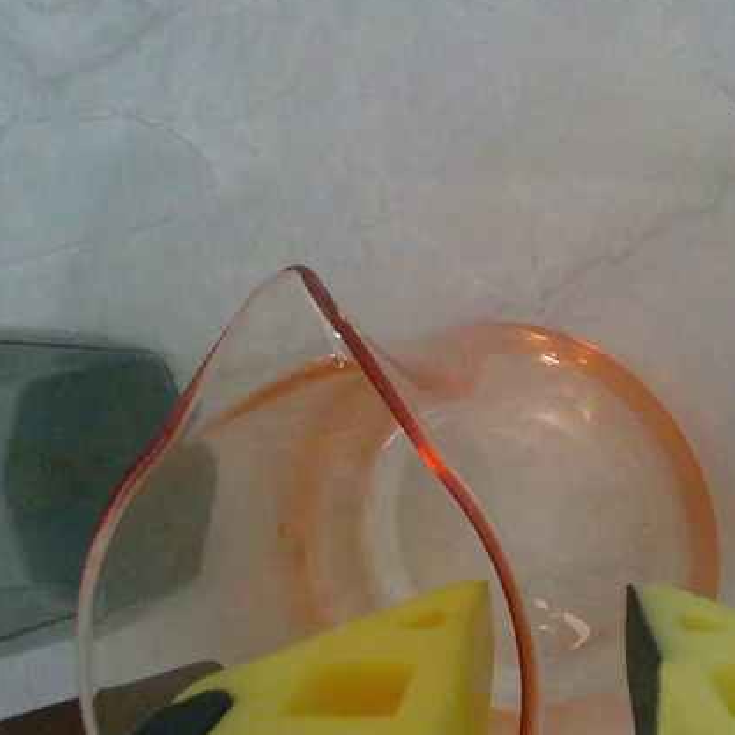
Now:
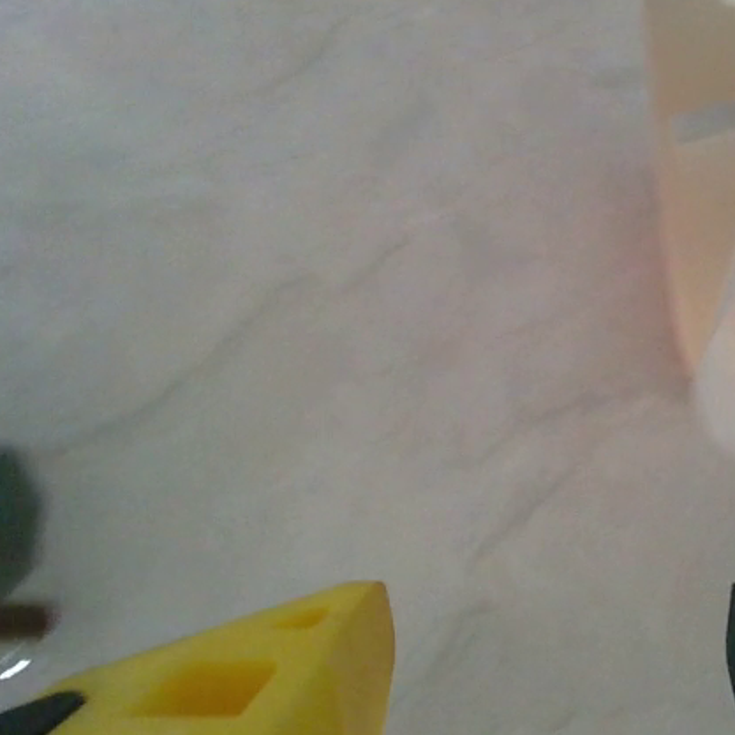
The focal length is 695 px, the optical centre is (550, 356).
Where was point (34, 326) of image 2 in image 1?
[203, 138]
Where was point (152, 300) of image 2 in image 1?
[436, 138]
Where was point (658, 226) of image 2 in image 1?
out of view
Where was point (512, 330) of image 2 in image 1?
out of view
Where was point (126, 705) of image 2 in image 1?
on the gripper
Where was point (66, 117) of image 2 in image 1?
out of view
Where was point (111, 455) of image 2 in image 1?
[331, 425]
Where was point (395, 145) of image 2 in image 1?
out of view
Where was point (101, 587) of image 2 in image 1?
hidden
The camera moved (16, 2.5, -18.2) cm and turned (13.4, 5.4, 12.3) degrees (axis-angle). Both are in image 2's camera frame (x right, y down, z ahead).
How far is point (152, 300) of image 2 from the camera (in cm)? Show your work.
Same point in image 1: (436, 138)
Lens distortion: small
Corrected for the turn = (436, 138) rotated by (-13.4, -5.4, -12.3) degrees = (347, 339)
Shift in x = 347 - 152 = 195 px
Pixels from centre = 347 - 550 = -203 px
Depth = (focal length * move right - pixels from centre * move ahead) / shift = (695 * 16 - (-203) * (-18.2)) / 195 = (11120 - 3694.6) / 195 = 7425.4 / 195 = 38.1 cm
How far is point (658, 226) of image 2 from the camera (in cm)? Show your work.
Same point in image 1: out of view, so can't triangulate
Estimated depth ≈ 30.7 cm
